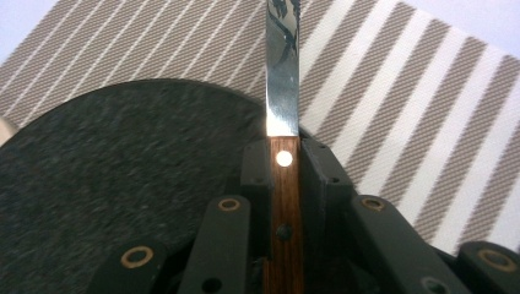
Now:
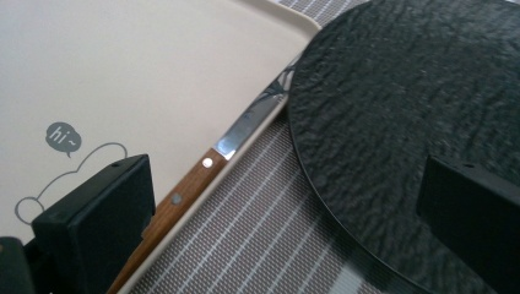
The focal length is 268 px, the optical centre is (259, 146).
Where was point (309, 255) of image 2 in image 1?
out of view
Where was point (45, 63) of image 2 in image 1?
out of view
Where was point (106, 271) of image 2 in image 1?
on the gripper
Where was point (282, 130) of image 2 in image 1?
out of view
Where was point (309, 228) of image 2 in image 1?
out of view
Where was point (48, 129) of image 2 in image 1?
out of view
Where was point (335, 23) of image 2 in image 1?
[12, 146]
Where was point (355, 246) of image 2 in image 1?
out of view
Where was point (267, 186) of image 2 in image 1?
out of view
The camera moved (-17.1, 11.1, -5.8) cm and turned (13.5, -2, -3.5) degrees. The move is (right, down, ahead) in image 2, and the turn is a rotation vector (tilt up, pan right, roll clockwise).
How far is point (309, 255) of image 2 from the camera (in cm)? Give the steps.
Same point in image 1: out of view, so can't triangulate
Depth ≈ 14.8 cm
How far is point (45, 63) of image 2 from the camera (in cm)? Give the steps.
Same point in image 1: out of view, so can't triangulate
Depth ≈ 21.7 cm
